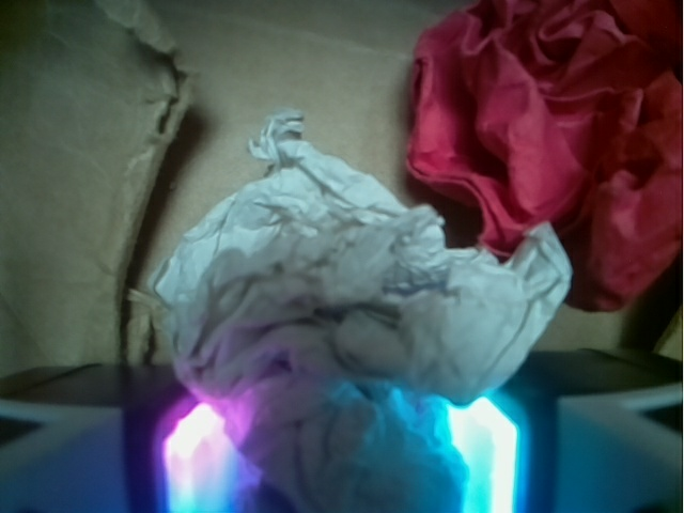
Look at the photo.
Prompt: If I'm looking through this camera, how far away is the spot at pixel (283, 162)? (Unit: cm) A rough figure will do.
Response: 6 cm

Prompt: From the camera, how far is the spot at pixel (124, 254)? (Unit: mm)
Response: 59 mm

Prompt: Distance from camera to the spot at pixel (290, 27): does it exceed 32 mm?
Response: Yes

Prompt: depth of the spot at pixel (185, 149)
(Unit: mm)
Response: 64 mm

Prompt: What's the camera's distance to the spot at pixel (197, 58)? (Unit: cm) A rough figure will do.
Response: 6 cm

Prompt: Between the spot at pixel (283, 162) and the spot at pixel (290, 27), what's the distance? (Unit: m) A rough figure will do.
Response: 0.03 m

